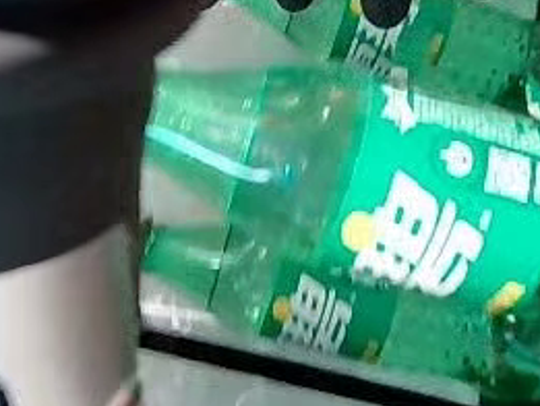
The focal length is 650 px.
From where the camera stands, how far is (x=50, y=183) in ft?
0.206

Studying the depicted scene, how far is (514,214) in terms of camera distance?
15.0 centimetres

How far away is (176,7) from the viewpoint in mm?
59

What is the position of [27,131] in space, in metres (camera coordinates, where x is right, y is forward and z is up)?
(-0.021, 0.058, 0.006)

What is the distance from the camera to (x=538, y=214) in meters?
0.152

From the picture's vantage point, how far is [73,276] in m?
0.071

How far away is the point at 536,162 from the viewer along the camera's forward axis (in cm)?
15.3

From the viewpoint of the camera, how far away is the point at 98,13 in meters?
0.055

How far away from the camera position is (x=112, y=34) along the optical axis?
0.183 ft

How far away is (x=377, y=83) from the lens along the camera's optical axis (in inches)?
6.09
